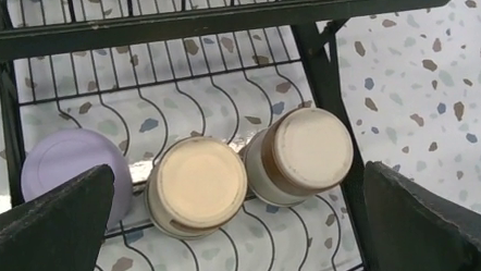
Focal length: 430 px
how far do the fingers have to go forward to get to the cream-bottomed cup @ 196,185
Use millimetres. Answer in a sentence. Along the gripper's pointing direction, the cream-bottomed cup @ 196,185 lies ahead of the fingertips by 73mm.
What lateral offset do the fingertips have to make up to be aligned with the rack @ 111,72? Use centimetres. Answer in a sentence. Lining my fingers up with the rack @ 111,72 takes a sideways move of 13.9cm to the left.
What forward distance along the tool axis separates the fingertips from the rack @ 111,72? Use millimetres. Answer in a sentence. For the fingertips to be even with the rack @ 111,72, the arm must advance 221mm.
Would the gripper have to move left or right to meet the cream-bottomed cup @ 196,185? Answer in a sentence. Horizontally, the cream-bottomed cup @ 196,185 is offset from the gripper to the left.
